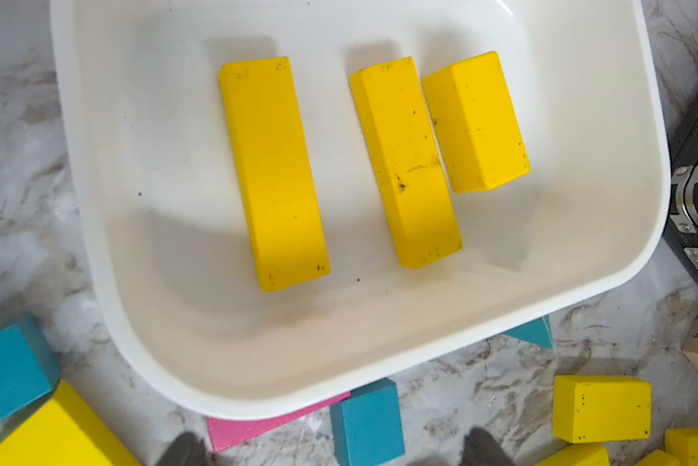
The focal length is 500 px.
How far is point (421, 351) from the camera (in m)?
0.175
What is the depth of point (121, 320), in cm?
13.9
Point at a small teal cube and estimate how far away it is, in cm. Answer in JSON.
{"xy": [367, 419], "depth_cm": 21.5}
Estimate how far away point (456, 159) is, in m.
0.242
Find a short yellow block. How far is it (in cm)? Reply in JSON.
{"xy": [470, 98], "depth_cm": 22.8}
